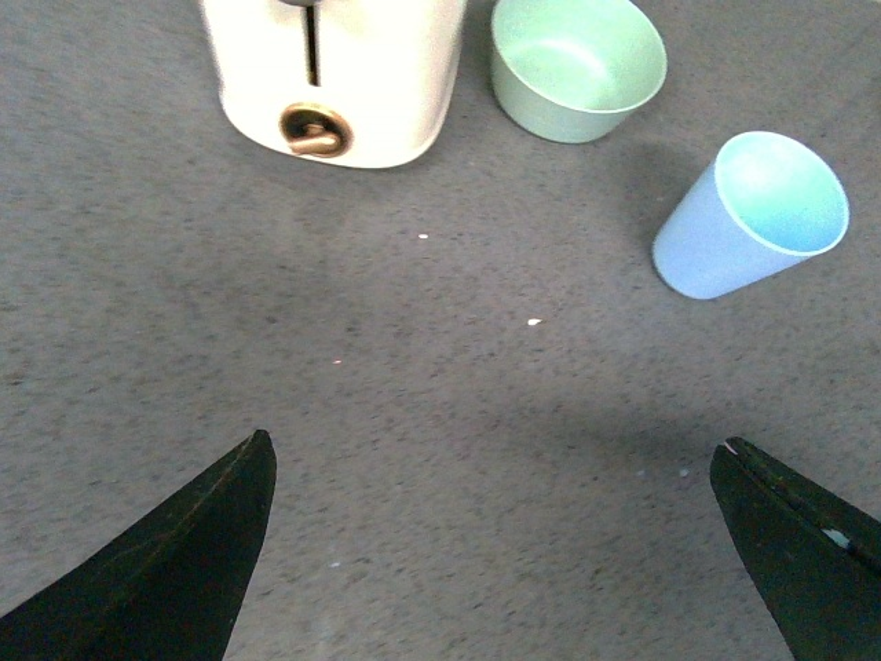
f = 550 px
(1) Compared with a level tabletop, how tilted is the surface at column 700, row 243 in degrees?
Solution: 80 degrees.
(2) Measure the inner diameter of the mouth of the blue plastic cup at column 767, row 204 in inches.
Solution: 2.9 inches.
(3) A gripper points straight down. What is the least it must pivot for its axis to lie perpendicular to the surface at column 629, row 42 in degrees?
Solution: 69 degrees.
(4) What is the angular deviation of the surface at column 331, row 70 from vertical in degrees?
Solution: 3 degrees.
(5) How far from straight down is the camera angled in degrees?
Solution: 24 degrees.
